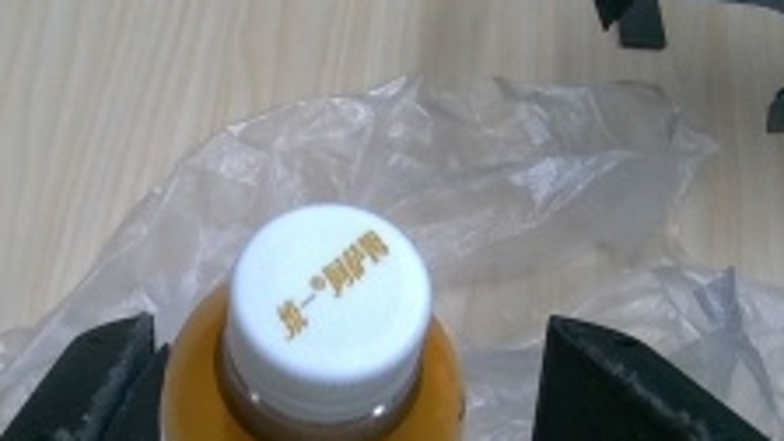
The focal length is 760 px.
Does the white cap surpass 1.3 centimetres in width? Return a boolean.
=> true
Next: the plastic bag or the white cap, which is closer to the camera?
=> the white cap
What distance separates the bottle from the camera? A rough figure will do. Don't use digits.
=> eleven centimetres
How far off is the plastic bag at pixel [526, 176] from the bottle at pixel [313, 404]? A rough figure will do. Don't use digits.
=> twenty centimetres
